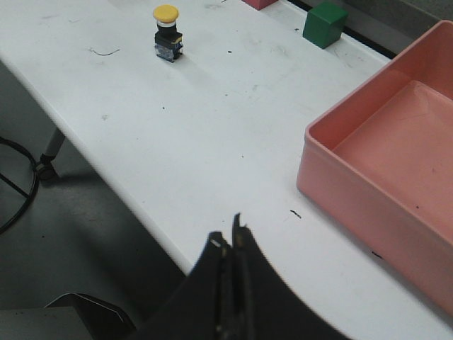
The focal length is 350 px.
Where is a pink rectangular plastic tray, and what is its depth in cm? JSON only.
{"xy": [376, 164], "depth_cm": 45.3}
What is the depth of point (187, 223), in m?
0.40
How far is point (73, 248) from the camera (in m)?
1.11
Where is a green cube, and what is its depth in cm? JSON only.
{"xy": [326, 19], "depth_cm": 56.0}
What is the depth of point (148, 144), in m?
0.46
